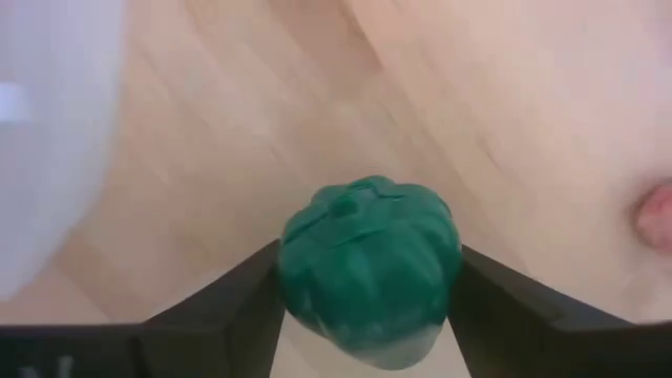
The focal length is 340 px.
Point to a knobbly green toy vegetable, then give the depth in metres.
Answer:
[370,270], 0.078 metres

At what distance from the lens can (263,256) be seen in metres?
0.089

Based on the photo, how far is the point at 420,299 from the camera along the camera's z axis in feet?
0.257

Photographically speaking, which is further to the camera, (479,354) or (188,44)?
(188,44)

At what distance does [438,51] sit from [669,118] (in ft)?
0.317

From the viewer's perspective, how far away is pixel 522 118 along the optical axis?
0.129m

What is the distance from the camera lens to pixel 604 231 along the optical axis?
0.446 feet

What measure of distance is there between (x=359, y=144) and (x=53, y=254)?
4.67 inches

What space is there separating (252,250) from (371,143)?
6.0 centimetres

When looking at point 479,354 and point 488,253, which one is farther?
point 488,253

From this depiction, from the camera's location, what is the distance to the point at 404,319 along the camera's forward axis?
0.258 ft

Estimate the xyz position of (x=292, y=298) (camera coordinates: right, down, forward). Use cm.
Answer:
(-1.0, 2.7, 8.4)

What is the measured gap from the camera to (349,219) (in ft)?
0.275

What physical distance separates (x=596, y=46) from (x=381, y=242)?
0.121 metres

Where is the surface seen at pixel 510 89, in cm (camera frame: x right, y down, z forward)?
(6.7, -3.8, 12.7)

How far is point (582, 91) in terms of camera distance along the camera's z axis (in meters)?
0.129

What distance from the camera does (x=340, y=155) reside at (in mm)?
126
